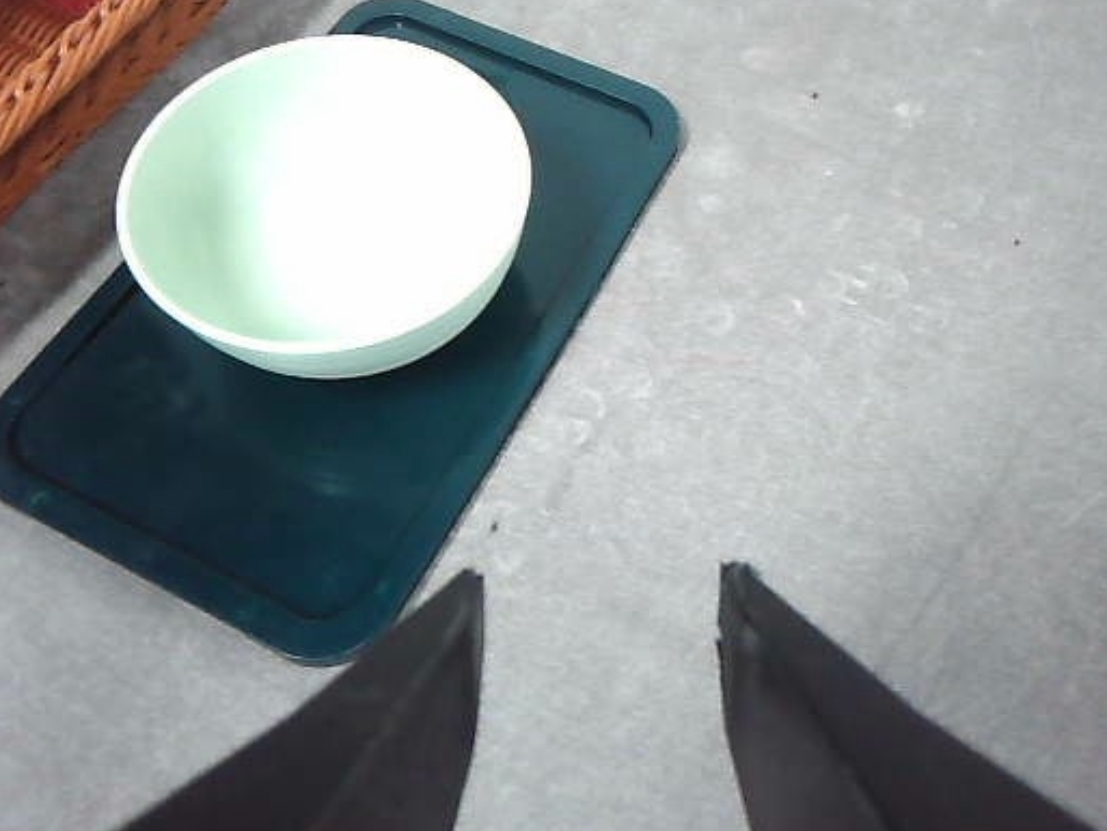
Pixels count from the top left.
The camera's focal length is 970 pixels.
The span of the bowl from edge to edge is 133 millimeters.
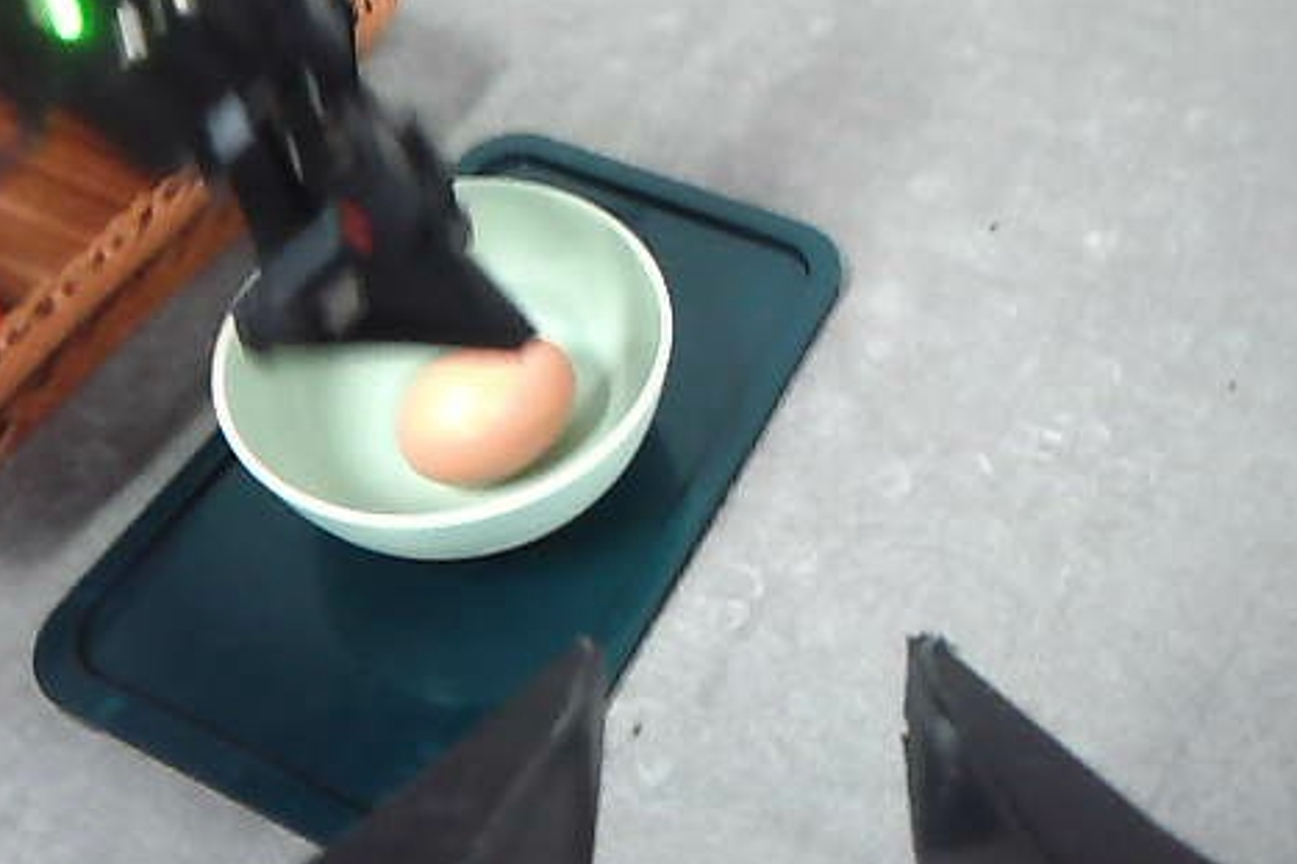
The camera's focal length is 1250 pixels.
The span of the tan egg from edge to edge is 53 millimeters.
